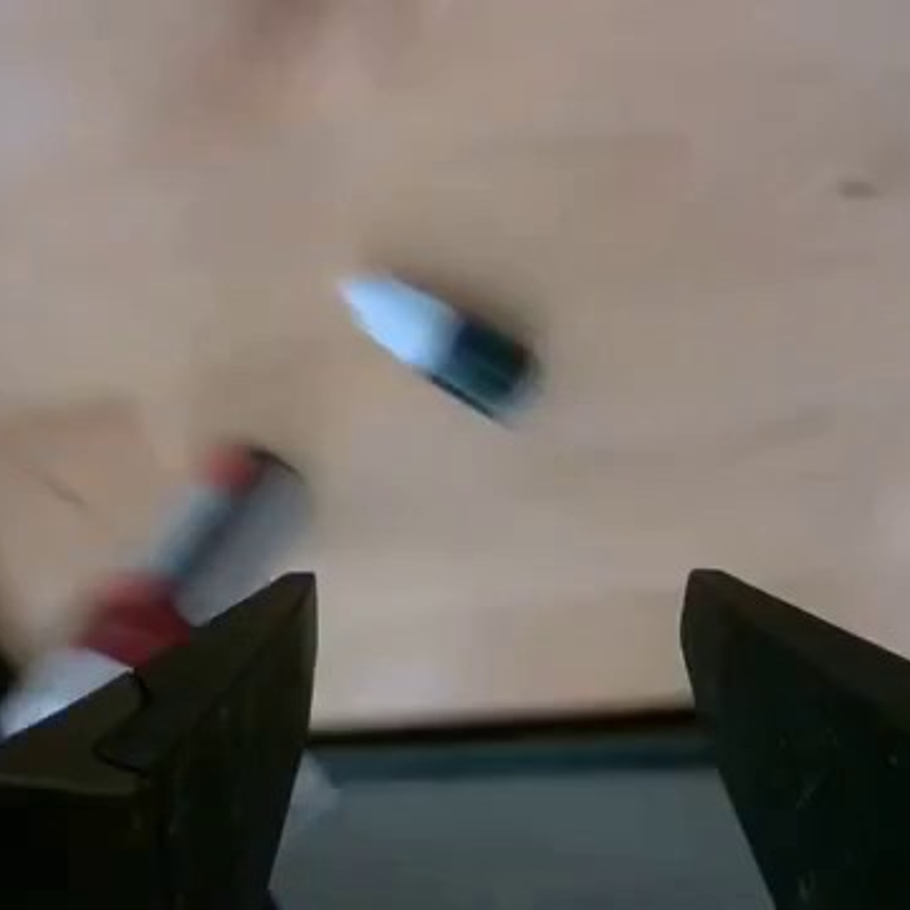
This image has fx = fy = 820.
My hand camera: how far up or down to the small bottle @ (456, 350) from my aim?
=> 0.6 inches up.
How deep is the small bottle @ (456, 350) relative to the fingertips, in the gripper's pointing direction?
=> Approx. 3.7 inches.
